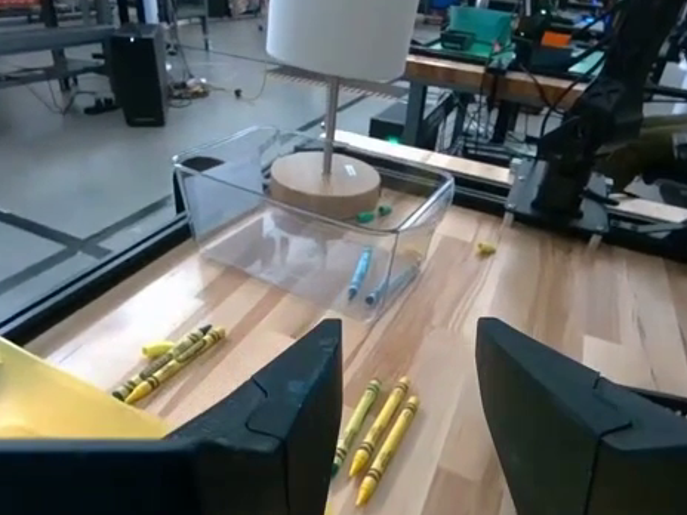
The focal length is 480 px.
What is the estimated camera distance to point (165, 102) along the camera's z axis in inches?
137.44

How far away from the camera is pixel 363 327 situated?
1.384ft

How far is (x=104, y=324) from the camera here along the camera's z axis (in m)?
0.404

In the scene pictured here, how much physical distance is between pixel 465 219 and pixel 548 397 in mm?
563

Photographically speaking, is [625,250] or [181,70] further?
[181,70]

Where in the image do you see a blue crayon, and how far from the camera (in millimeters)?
[359, 274], 406 millimeters

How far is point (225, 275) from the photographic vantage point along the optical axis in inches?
18.66

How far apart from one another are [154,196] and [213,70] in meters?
2.489

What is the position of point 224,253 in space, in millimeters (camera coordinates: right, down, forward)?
(-117, -4, 482)

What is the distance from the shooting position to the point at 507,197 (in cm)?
65.3

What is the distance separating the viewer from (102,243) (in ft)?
6.893

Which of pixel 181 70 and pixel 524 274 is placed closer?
pixel 524 274

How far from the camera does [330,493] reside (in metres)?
0.289

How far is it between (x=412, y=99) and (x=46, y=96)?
10.925ft

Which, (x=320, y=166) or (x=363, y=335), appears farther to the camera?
(x=320, y=166)

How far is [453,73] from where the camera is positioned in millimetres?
1570

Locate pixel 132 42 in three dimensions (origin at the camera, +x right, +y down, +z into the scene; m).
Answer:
(-1.369, -1.402, 3.187)

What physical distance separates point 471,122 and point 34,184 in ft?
8.089
